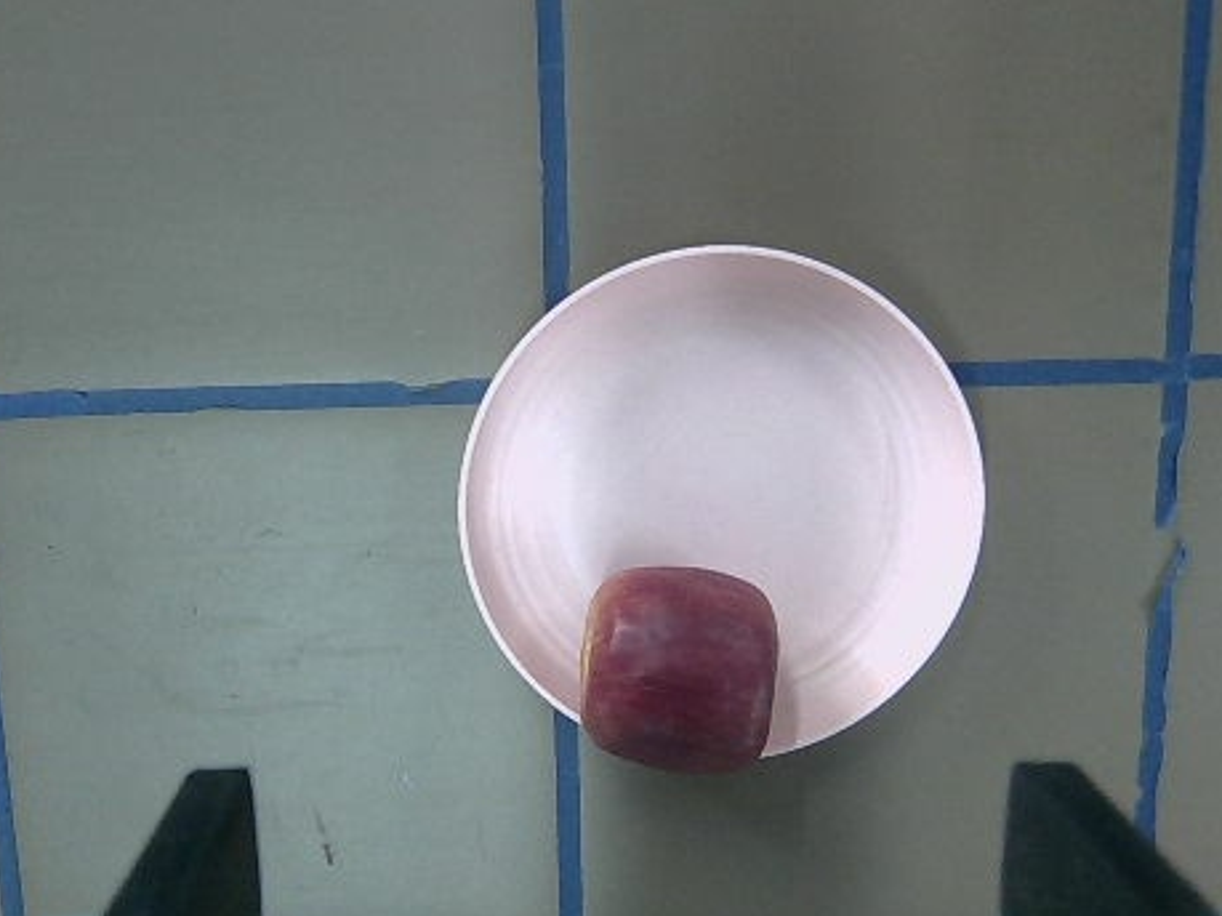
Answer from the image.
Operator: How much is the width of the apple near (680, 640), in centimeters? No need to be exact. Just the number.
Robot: 7
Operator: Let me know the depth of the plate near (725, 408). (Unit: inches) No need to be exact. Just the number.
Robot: 19
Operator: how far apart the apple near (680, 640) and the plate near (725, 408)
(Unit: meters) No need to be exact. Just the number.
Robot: 0.10
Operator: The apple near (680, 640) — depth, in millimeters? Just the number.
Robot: 429
